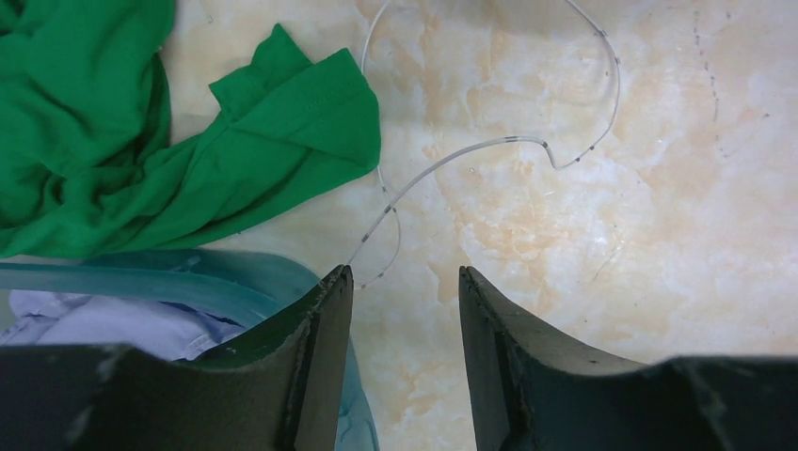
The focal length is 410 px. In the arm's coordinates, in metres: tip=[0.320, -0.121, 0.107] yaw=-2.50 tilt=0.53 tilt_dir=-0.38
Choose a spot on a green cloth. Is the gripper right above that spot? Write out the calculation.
Green cloth: at (106, 192)
Going straight down, the gripper lands at: (454, 195)
Error right in the image ≈ -0.176 m
Error up in the image ≈ 0.007 m
Image right, in the arm's axes = (cos(yaw), sin(yaw)) = (cos(-2.50), sin(-2.50)) = (-0.801, -0.598)
Image up, in the arm's axes = (-sin(yaw), cos(yaw)) = (0.598, -0.801)
Move = error right × image right + error up × image up = -0.176 × (-0.801, -0.598) + 0.007 × (0.598, -0.801) = (0.145, 0.100) m
Goal = tip + move = (0.320, -0.121) + (0.145, 0.100) = (0.465, -0.021) m
Length of the move = √(0.145² + 0.100²) = 0.176 m
Lined up (within 0.02 m)? 0.176 ≥ 0.02, so no
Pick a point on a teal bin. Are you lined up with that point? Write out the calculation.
Teal bin: at (231, 293)
Going straight down, the gripper lands at: (454, 195)
Error right in the image ≈ -0.089 m
Error up in the image ≈ -0.029 m
Image right, in the arm's axes = (cos(yaw), sin(yaw)) = (cos(-2.50), sin(-2.50)) = (-0.801, -0.598)
Image up, in the arm's axes = (-sin(yaw), cos(yaw)) = (0.598, -0.801)
Move = error right × image right + error up × image up = -0.089 × (-0.801, -0.598) + (-0.029) × (0.598, -0.801) = (0.054, 0.076) m
Goal = tip + move = (0.320, -0.121) + (0.054, 0.076) = (0.374, -0.045) m
Length of the move = √(0.054² + 0.076²) = 0.093 m
Lined up (within 0.02 m)? 0.093 ≥ 0.02, so no
